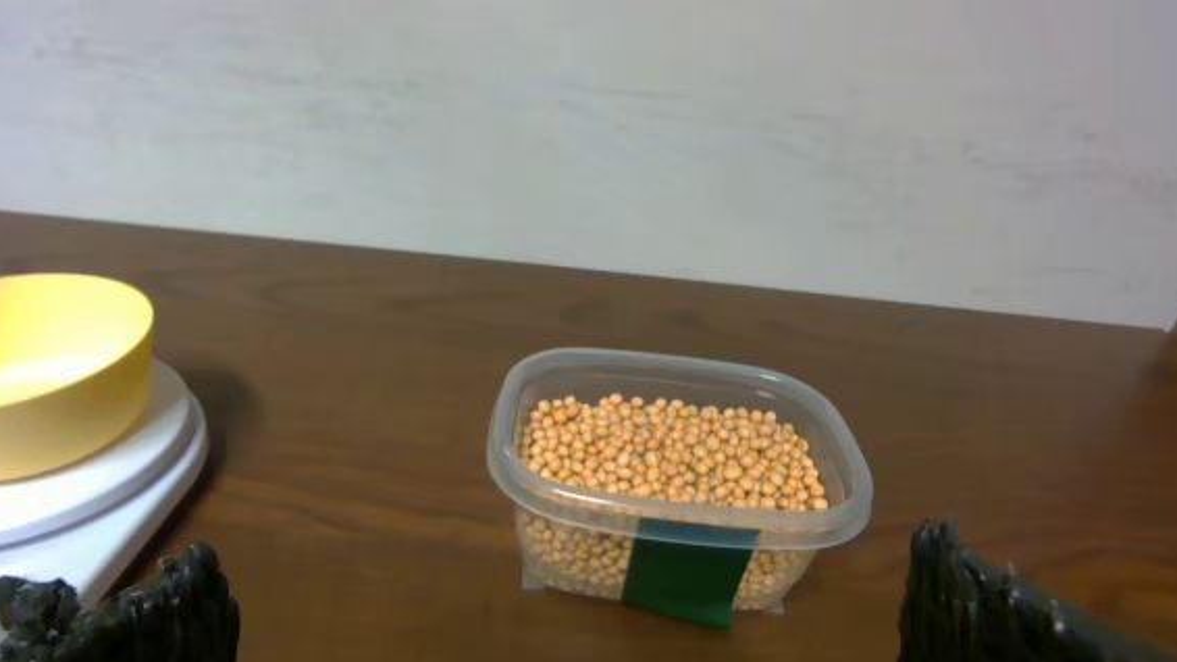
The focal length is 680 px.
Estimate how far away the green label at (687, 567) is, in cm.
27.7
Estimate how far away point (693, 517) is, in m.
0.253
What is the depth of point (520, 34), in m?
0.527
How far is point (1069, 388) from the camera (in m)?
0.526
